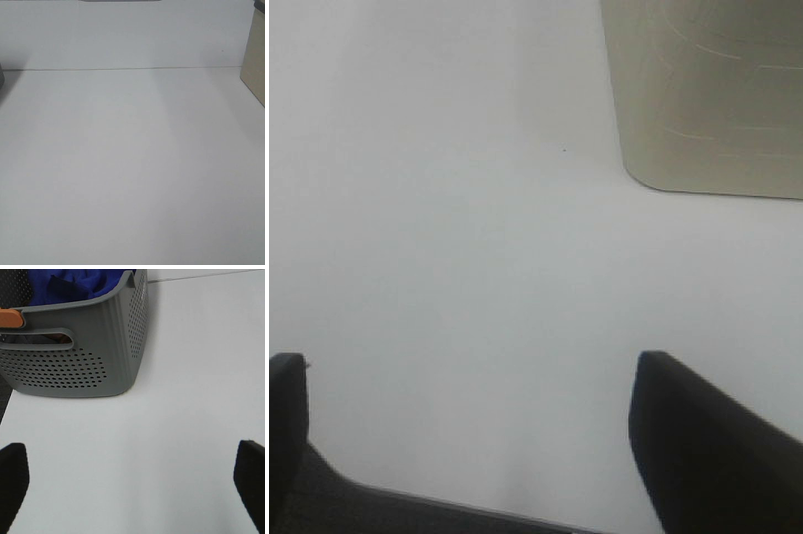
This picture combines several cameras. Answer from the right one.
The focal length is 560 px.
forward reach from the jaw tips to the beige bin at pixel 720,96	23.2 centimeters
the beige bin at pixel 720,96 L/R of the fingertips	right
